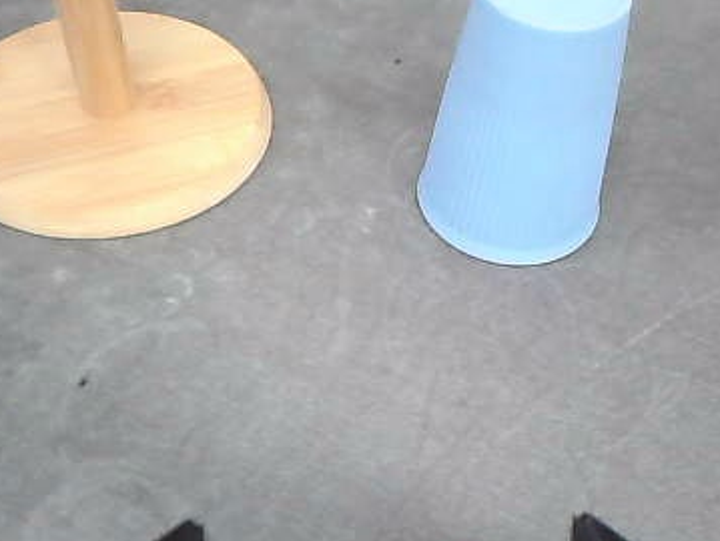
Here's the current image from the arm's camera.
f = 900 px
Prompt: Check whether pixel column 662, row 317 lies at a greater depth than pixel column 91, row 461.
A: Yes
B: No
Response: A: Yes

Prompt: What is the direct line distance between pixel column 662, row 317 and pixel column 700, row 499?
A: 8.4 centimetres
B: 4.0 centimetres
C: 1.9 centimetres
D: 0.9 centimetres
Response: A: 8.4 centimetres

Prompt: Depth estimate for pixel column 323, row 283, please.
A: 25.7 centimetres
B: 38.2 centimetres
C: 17.3 centimetres
Response: B: 38.2 centimetres

Prompt: So how far away from us is pixel column 97, row 97 in this picture?
A: 20.2 centimetres
B: 29.0 centimetres
C: 41.6 centimetres
Response: C: 41.6 centimetres

Prompt: In the actual world, pixel column 323, row 283 is how far from pixel column 97, row 97?
A: 7.4 centimetres
B: 2.2 centimetres
C: 13.5 centimetres
D: 4.1 centimetres
Response: C: 13.5 centimetres

Prompt: which is deeper pixel column 321, row 437 or pixel column 143, row 69
A: pixel column 143, row 69
B: pixel column 321, row 437
Response: A: pixel column 143, row 69

Prompt: Camera-to-pixel column 700, row 499 range?
A: 132.8 centimetres
B: 65.2 centimetres
C: 32.0 centimetres
D: 15.7 centimetres
Response: C: 32.0 centimetres

